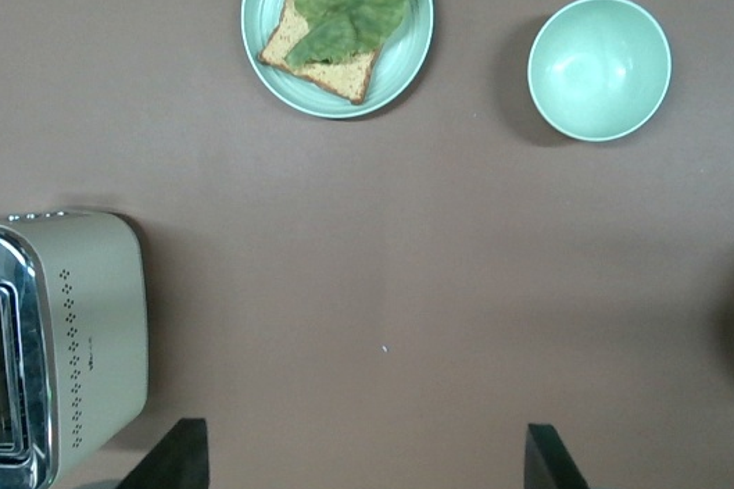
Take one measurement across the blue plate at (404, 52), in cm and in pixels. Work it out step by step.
True size ≈ 19.8 cm
Edge pixels: (242, 16), (433, 16)
Size in the image = 433 - 242 = 191 px
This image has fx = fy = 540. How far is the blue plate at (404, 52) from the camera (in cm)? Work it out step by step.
Depth = focal length × true size / size in the image = 540 × 19.8 / 191 = 56.0 cm
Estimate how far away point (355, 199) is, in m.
0.592
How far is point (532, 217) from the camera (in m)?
0.584
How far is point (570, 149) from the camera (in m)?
0.573
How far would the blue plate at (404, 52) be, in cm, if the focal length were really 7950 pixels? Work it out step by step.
Depth = focal length × true size / size in the image = 7950 × 19.8 / 191 = 824.1 cm
